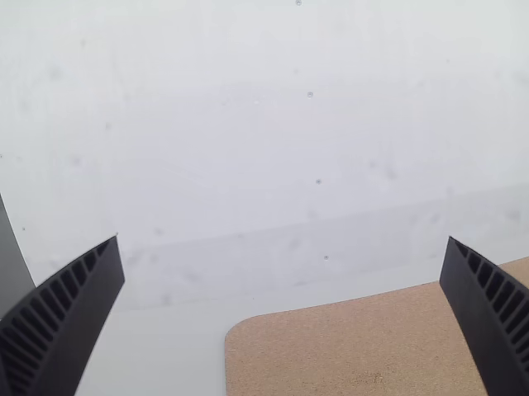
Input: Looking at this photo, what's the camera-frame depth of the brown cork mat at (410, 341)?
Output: 397 millimetres
